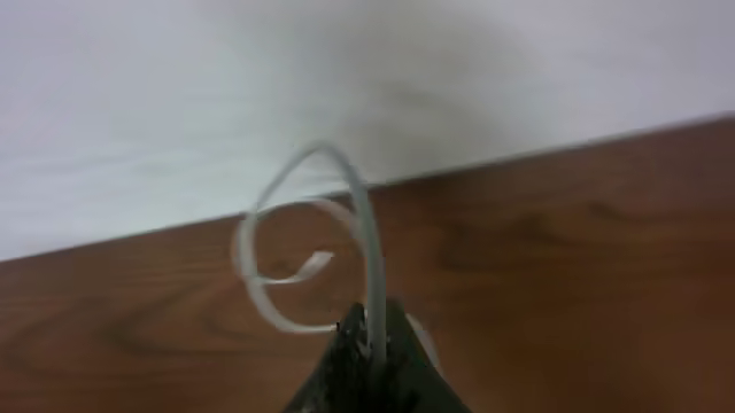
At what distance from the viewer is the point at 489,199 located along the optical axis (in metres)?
0.40

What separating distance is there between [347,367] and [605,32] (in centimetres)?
31.0

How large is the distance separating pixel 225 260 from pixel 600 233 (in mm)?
385

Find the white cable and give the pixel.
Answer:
[362,231]

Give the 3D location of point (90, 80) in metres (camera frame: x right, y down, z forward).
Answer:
(-0.163, -0.074, 0.219)

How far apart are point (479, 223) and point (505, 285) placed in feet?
0.22

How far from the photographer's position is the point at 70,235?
383mm

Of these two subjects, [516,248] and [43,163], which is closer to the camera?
[43,163]

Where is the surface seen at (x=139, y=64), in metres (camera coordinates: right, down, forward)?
(-0.131, -0.082, 0.216)

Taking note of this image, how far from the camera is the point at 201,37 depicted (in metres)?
0.21

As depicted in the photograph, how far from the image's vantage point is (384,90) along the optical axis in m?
0.28

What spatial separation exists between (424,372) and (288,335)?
1.057 feet

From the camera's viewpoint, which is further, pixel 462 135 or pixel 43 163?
pixel 462 135

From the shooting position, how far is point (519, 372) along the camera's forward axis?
1.085ft

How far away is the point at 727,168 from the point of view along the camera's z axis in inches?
15.31

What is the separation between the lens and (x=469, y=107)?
0.32m

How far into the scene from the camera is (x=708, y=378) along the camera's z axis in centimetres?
31.8

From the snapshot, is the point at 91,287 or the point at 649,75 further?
the point at 91,287
